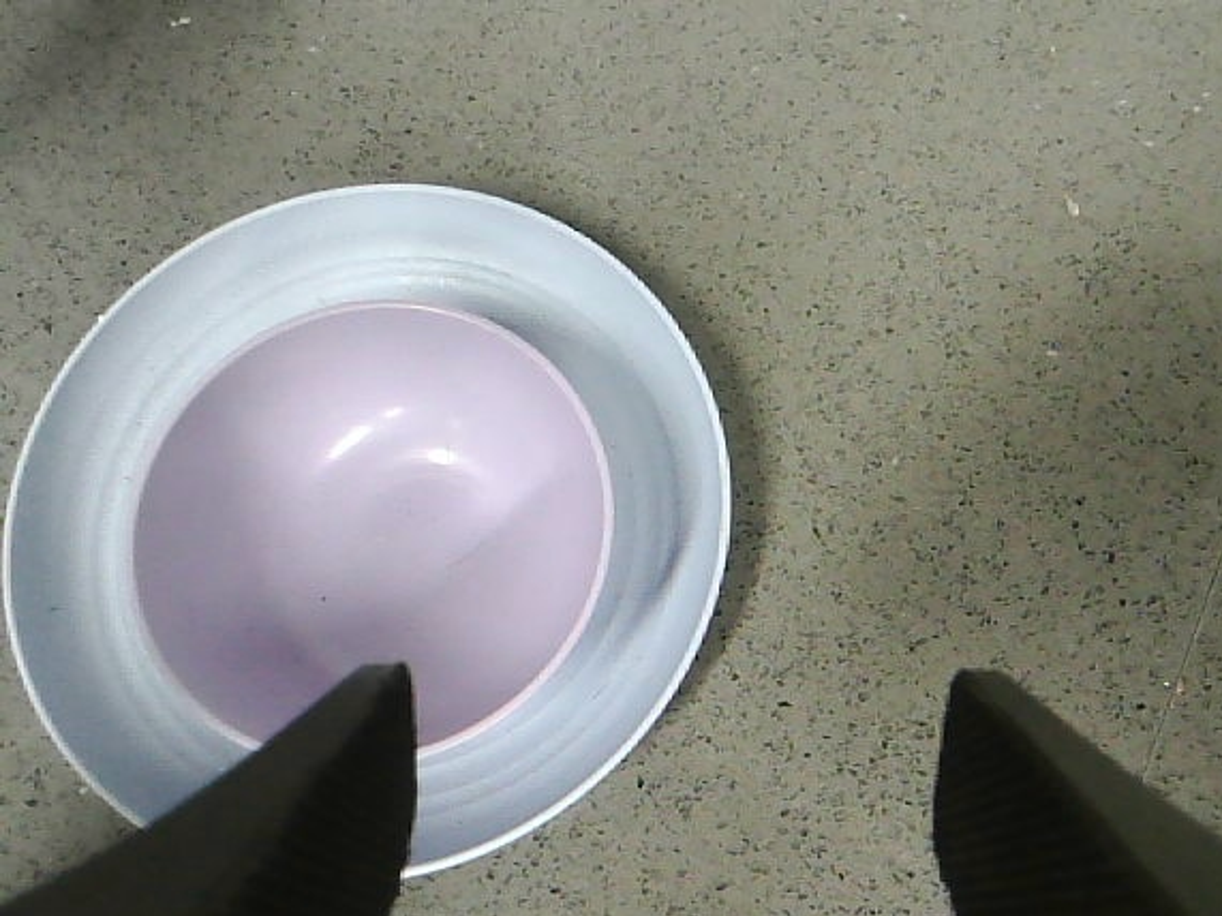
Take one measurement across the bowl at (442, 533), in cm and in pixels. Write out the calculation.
Real size ≈ 22.6 cm
Edges: (22, 453), (718, 586)
Apparent size = √((718 - 22)² + (586 - 453)²) = 709 px
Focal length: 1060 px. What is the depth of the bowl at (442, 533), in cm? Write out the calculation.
Distance from the camera = focal length × real size / apparent size = 1060 × 22.6 / 709 = 33.8 cm
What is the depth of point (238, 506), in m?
0.333
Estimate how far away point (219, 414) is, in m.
0.325
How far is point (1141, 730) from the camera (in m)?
0.339
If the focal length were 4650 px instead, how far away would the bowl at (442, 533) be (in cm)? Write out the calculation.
Distance from the camera = focal length × real size / apparent size = 4650 × 22.6 / 709 = 148.2 cm
